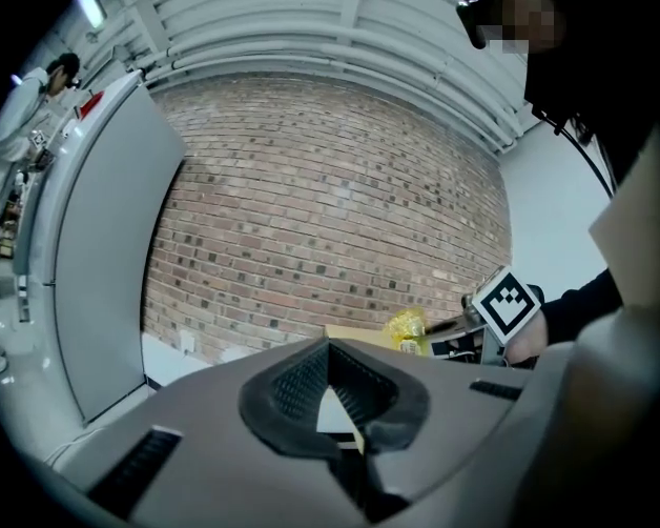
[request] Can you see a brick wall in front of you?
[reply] Yes, there is one
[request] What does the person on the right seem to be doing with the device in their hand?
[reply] Handling a shiny yellow item
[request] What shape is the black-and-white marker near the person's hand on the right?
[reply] Square
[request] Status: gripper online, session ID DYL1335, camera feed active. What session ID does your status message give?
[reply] DYL1335
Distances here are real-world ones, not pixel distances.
[request] How much is the distance from the spot at pixel (348, 142) to the spot at pixel (238, 136)?
[reply] 67.7 centimetres
[request] Please compute the straight-line distance between the spot at pixel (433, 193) and the spot @ (406, 327).
[reply] 102.1 centimetres
[request] Of the two, the spot at pixel (433, 193) and the spot @ (406, 327), which one is farther back?
[reply] The spot at pixel (433, 193)
[request] If I drew a straight line from the spot at pixel (279, 122) to the spot at pixel (440, 221), how long would it be?
[reply] 119.1 centimetres
